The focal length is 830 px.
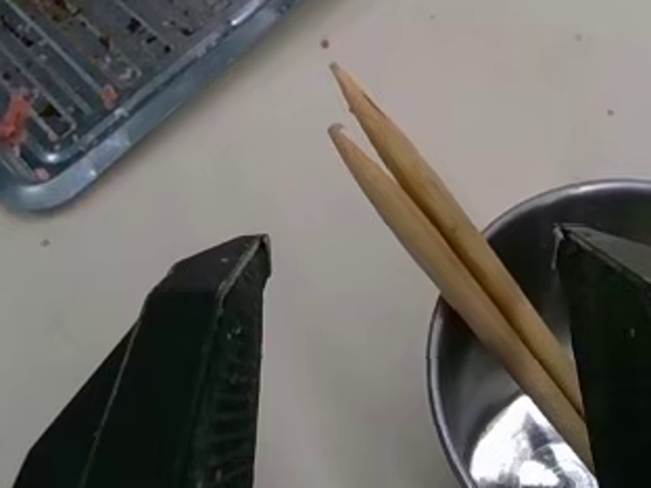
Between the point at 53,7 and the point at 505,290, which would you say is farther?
the point at 53,7

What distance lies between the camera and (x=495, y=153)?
237 millimetres

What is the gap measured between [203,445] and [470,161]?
18.0 centimetres

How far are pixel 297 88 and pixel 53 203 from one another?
8.0 cm

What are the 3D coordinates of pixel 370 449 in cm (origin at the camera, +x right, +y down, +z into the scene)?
(1.1, 4.9, 20.0)

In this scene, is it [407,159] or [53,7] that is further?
[53,7]

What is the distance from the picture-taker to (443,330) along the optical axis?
0.514ft

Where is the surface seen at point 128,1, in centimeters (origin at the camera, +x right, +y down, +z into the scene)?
(-6.6, -8.2, 27.8)

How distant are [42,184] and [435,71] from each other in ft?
0.400

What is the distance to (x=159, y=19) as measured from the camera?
271 millimetres

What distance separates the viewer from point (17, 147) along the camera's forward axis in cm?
25.4

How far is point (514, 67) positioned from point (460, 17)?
27 millimetres

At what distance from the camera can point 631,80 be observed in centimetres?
24.3

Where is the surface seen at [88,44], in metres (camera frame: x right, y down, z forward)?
(-0.077, -0.065, 0.271)

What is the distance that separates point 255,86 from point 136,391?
0.200 metres

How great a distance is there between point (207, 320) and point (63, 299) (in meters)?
0.170

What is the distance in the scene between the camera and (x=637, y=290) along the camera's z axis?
0.246ft

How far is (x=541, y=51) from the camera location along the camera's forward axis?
25.2cm

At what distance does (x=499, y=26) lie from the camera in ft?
0.849

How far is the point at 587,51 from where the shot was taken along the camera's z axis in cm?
25.0
